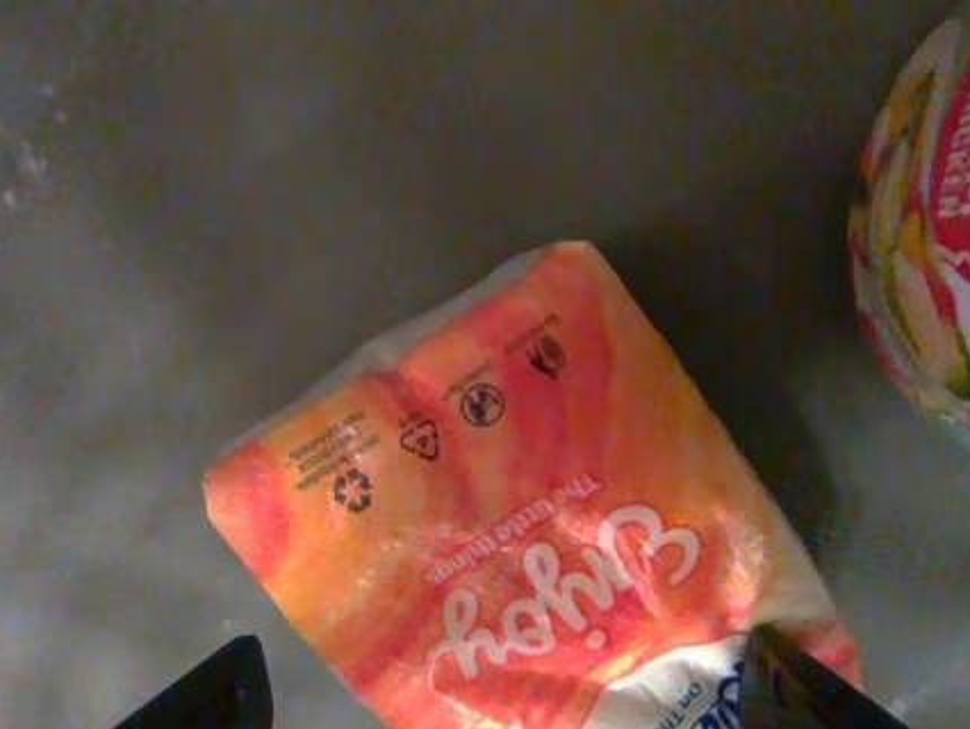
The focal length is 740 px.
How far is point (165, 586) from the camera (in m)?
0.119
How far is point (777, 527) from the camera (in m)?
0.089
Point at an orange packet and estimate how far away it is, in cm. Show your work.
Location: (495, 513)
Edge pixels: (377, 712), (733, 447)
Size in the image = √((733 − 377)² + (712 − 447)²) = 444 px
Real size ≈ 5.3 cm
Depth = focal length × real size / size in the image = 740 × 5.3 / 444 = 8.8 cm
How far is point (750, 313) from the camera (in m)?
0.103
